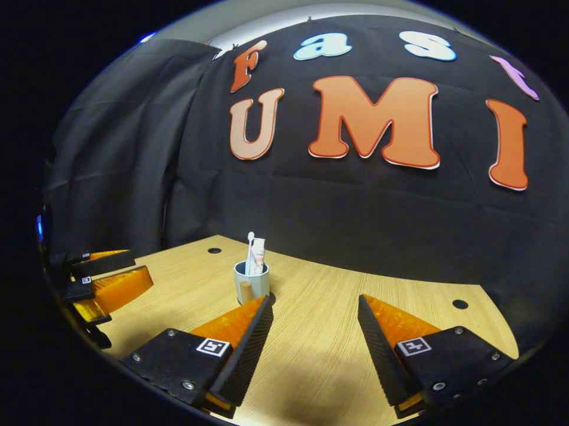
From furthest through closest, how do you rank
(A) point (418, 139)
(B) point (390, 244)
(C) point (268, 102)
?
(C) point (268, 102) → (B) point (390, 244) → (A) point (418, 139)

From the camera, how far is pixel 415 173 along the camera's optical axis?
0.384 metres

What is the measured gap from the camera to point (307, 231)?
22.60 inches

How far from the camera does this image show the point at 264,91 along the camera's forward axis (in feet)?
1.787

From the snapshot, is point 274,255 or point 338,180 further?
point 274,255

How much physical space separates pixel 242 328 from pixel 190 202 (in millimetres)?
890

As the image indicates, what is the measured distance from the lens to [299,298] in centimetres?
43.6

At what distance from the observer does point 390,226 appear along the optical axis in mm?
445

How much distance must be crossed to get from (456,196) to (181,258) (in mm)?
899

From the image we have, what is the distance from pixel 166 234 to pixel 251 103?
808 mm

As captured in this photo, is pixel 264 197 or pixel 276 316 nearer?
pixel 276 316

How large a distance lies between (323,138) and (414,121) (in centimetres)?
25.7

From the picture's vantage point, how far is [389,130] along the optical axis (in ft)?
1.279

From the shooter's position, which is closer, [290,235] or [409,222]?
[409,222]

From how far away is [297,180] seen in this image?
54.6 cm

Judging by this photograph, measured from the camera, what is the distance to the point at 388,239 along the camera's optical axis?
0.458m

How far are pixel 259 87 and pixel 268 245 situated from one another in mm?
669

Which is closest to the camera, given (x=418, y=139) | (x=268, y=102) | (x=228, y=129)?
(x=418, y=139)

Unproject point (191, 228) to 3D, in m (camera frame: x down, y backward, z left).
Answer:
(0.086, -0.888, 0.481)

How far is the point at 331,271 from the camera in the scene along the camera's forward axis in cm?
57.3

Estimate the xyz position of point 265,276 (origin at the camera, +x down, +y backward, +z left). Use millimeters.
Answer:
(154, -385, 45)

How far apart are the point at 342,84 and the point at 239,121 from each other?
1.293 feet

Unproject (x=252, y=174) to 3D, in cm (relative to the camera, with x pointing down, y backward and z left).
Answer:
(-14.8, -62.4, 11.0)
